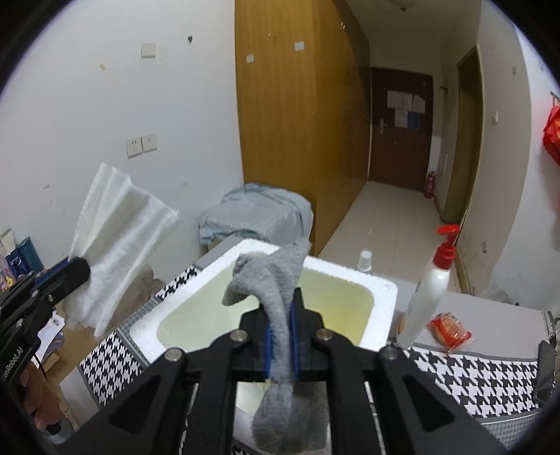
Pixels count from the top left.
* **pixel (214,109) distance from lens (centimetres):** 113.5
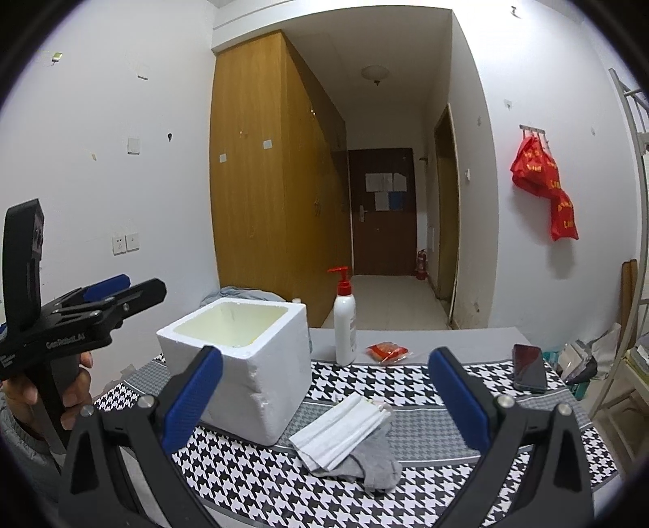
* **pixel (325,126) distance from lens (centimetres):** 239.5
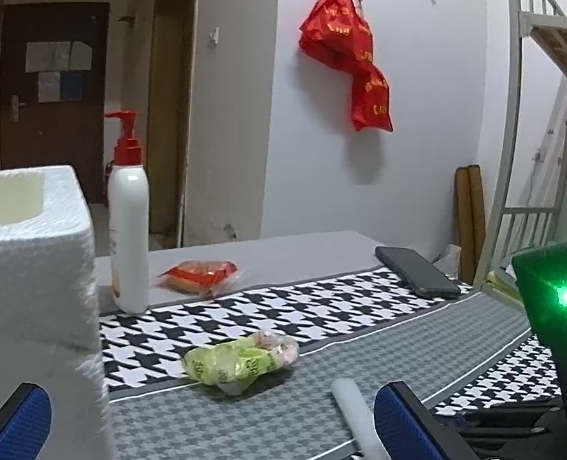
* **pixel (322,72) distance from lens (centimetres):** 150.0
